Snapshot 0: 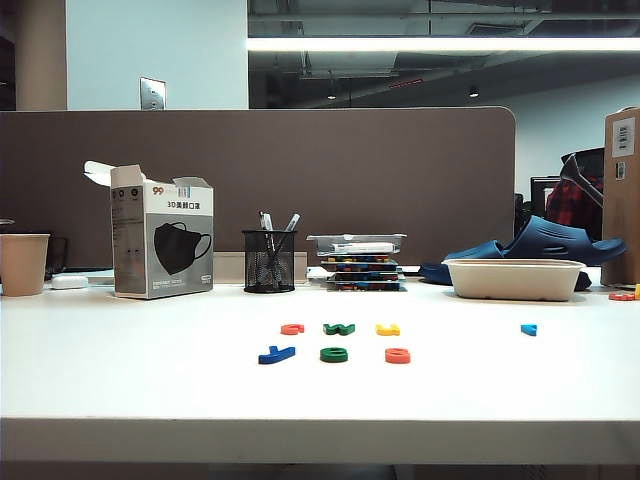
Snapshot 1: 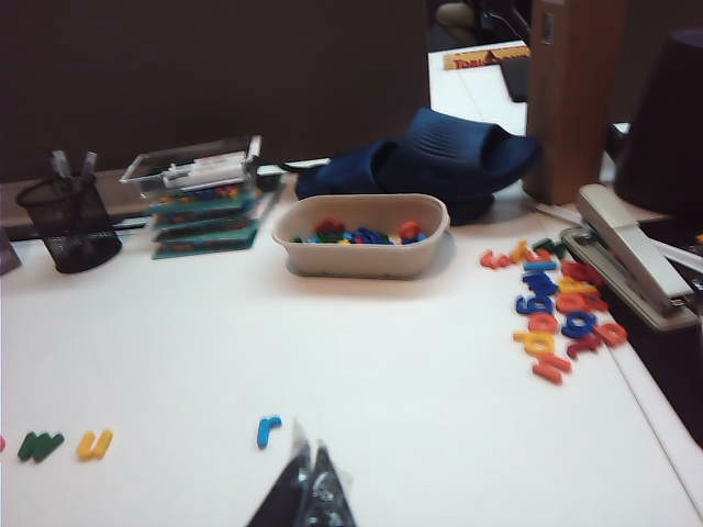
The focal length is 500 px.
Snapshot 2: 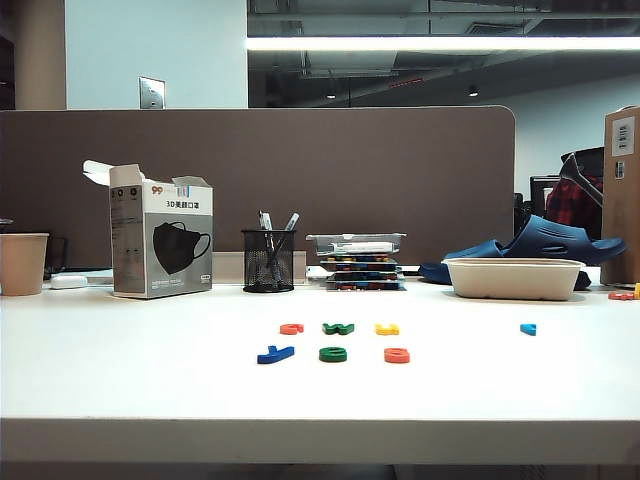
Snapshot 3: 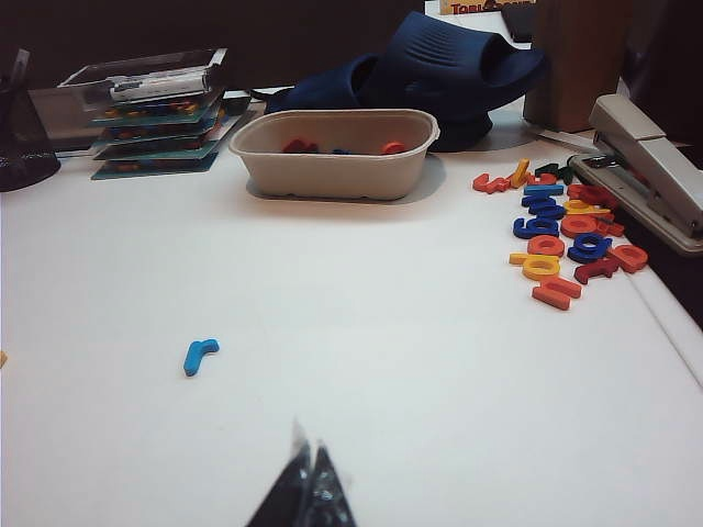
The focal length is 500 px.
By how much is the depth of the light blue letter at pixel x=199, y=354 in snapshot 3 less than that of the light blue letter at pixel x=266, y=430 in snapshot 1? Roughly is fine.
3 in.
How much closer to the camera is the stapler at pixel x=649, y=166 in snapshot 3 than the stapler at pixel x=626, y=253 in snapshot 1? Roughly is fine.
3 in.
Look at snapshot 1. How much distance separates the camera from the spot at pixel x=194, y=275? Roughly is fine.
23 in.
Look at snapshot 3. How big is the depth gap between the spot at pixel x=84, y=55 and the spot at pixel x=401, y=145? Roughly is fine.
7 in.
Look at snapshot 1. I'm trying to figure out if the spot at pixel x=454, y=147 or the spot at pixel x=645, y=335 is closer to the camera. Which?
The spot at pixel x=645, y=335.
